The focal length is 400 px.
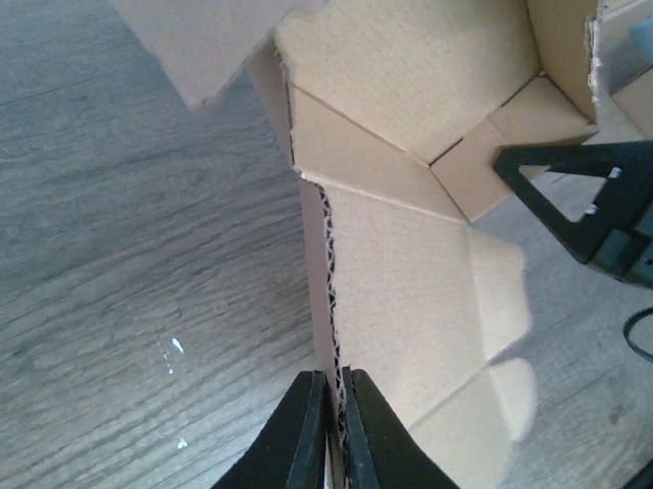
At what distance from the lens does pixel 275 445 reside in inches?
2.37

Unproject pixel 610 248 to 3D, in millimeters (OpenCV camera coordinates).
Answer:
(133, 0, 188)

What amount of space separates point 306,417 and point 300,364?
229 millimetres

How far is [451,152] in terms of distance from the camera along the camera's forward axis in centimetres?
26.1

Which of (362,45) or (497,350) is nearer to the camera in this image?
(362,45)

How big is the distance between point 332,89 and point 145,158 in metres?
0.20

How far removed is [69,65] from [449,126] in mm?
292

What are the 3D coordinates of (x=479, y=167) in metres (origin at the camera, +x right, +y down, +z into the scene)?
(0.095, -0.052, 0.256)

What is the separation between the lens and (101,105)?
1.006ft

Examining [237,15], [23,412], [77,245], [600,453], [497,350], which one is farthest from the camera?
[600,453]

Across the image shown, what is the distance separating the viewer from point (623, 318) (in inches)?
14.66

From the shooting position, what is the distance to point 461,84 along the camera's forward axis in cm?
21.1

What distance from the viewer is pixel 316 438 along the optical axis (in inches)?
2.67

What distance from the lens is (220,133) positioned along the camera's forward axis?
0.32 meters

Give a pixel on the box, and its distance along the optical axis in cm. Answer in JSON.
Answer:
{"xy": [408, 276], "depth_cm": 19.7}

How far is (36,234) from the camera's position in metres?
0.27

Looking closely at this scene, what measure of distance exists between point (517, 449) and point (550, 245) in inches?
7.23

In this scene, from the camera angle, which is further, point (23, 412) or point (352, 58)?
point (23, 412)
